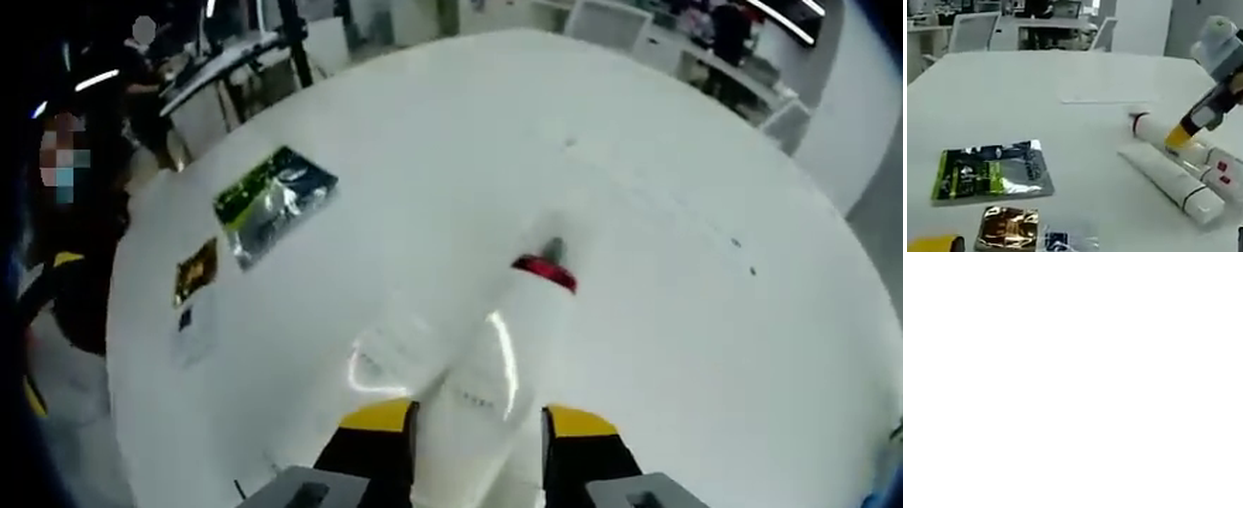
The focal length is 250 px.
For this photo, is point x=1067, y=36 or the bottle @ x=1159, y=131 closer to the camera? Tell me briefly.

Closer: the bottle @ x=1159, y=131

For this photo, is point x=999, y=154 or point x=1208, y=190 closer to the camera? Tell me briefly.

Closer: point x=1208, y=190

For this photo, is point x=1117, y=156 or point x=1113, y=30 closer to the camera? Tell me briefly.

Closer: point x=1117, y=156

